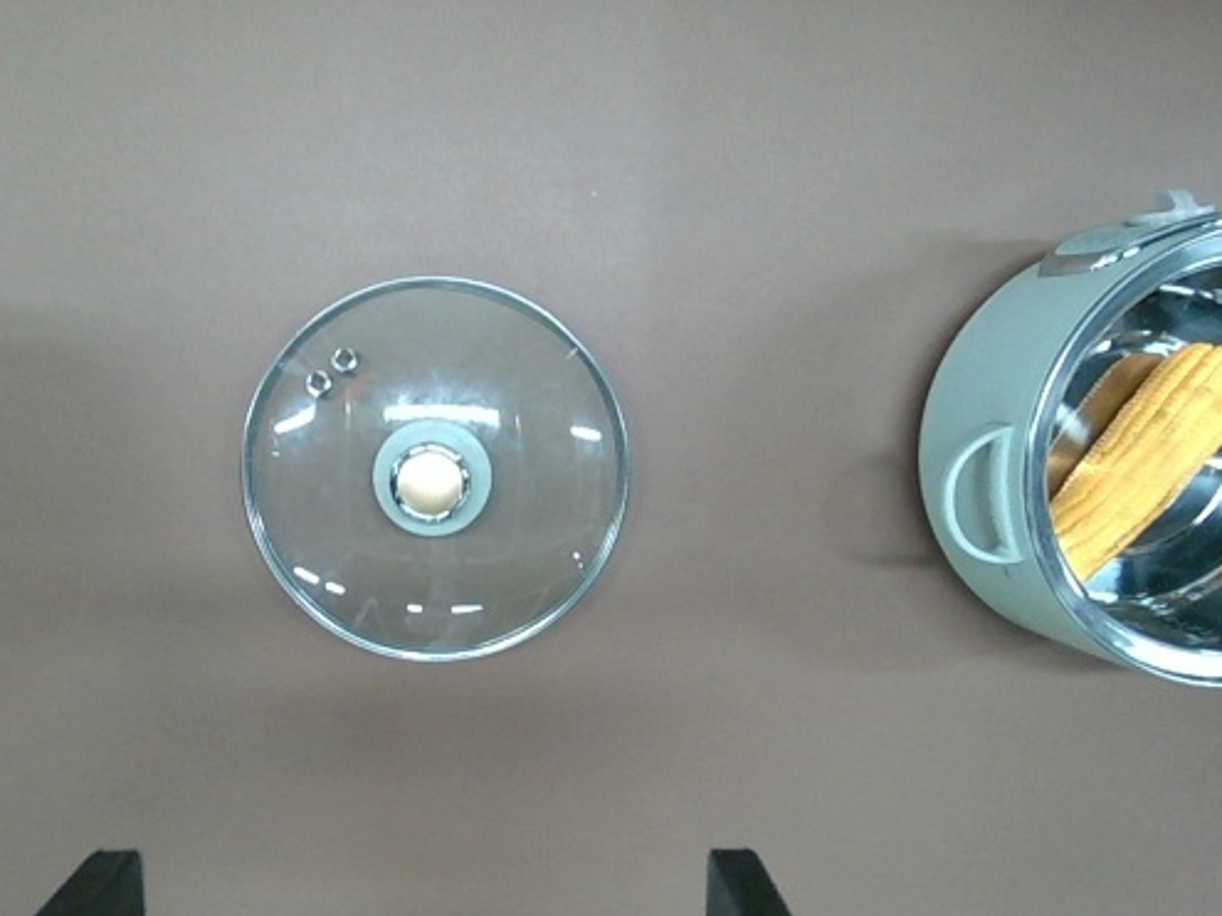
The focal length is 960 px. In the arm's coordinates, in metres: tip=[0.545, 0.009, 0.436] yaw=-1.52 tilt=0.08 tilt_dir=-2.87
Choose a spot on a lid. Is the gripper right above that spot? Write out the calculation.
Lid: pixel (435, 472)
Where the gripper would land: (459, 498)
Error right in the image ≈ -0.013 m
Error up in the image ≈ 0.017 m
Image right, in the arm's axes = (cos(yaw), sin(yaw)) = (cos(-1.52), sin(-1.52)) = (0.051, -0.999)
Image up, in the arm's axes = (-sin(yaw), cos(yaw)) = (0.999, 0.051)
Move = error right · image right + error up · image up = -0.013 · (0.051, -0.999) + 0.017 · (0.999, 0.051) = (0.016, 0.014) m
New position = tip + move = (0.545, 0.009) + (0.016, 0.014) = (0.561, 0.023) m
Distance to move = √(0.016² + 0.014²) = 0.021 m
Lined up (within 0.02 m)? 0.021 ≥ 0.02, so no
